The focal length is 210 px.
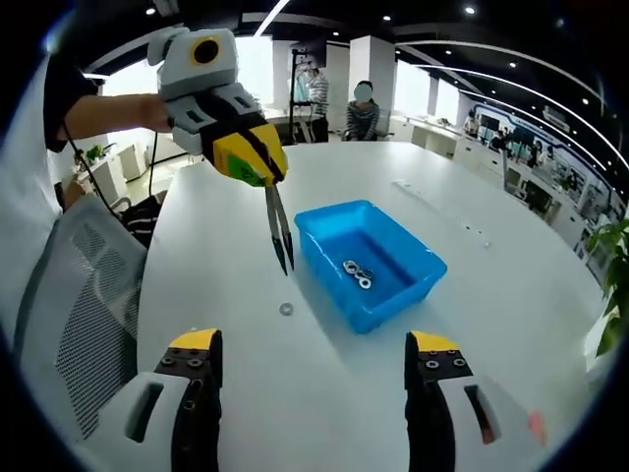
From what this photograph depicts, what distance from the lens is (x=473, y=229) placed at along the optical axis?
0.356m

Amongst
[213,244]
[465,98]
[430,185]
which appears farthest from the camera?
[465,98]

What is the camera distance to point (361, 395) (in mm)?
143

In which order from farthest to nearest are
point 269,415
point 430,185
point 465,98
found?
point 465,98, point 430,185, point 269,415

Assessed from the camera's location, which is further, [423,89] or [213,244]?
[423,89]

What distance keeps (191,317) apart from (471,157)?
8.988 ft

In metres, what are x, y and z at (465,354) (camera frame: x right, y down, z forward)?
(0.167, 0.128, 0.162)

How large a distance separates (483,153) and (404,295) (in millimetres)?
2556

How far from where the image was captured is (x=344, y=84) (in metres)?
3.478

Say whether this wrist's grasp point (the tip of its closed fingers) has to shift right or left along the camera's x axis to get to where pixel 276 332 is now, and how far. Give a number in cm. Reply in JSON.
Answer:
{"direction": "left", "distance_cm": 4.4}

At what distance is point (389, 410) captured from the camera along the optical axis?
129 millimetres

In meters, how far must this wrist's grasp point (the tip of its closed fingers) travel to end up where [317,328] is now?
0.080

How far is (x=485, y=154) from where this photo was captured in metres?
1.618

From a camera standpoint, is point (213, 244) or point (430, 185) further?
point (430, 185)

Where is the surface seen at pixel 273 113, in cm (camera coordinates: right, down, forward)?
(-54.3, -163.8, 229.0)

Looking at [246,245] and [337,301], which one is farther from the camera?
[246,245]

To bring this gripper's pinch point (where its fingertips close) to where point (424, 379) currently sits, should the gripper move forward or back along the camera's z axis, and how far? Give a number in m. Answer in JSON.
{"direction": "back", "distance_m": 0.043}

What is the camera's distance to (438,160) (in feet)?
2.593

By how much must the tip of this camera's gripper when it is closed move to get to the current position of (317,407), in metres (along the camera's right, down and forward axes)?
(-0.002, 0.081, 0.010)

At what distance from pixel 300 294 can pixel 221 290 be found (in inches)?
3.83

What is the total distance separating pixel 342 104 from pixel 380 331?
4701 millimetres

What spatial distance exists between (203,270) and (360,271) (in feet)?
0.686

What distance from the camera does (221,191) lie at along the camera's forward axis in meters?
0.446

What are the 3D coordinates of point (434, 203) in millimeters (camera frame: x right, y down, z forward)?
(286, -90, 435)

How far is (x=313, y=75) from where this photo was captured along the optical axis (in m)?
1.641

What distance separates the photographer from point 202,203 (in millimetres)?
401

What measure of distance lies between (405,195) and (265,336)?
0.425 meters
